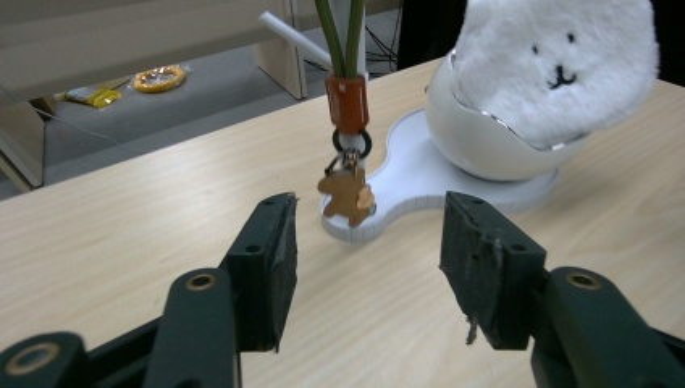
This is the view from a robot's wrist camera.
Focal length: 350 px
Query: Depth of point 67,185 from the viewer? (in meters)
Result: 0.356 m.
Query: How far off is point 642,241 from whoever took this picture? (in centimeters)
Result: 27.5 cm.
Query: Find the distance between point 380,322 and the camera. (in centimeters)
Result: 23.5 cm.
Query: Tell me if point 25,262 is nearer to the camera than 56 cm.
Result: Yep.
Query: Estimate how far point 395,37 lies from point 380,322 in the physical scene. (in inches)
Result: 79.4 in.
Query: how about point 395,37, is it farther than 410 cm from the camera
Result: Nope.
